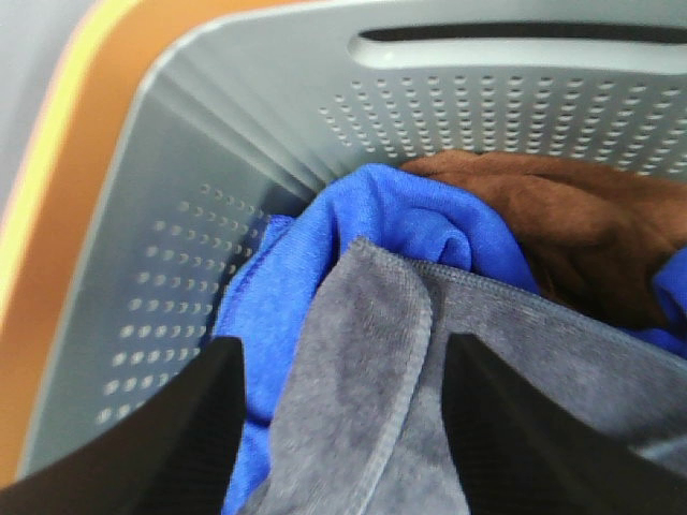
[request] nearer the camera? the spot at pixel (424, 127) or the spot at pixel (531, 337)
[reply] spot at pixel (531, 337)
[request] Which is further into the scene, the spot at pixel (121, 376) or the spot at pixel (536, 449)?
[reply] spot at pixel (121, 376)
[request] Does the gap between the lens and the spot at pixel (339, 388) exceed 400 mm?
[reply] nope
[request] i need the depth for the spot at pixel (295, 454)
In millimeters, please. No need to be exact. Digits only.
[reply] 196
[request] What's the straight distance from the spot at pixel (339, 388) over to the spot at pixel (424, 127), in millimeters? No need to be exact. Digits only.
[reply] 115
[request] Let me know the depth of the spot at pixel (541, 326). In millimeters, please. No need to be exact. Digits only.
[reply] 196
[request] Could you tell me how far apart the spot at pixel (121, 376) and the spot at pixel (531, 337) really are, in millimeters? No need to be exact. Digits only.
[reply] 155
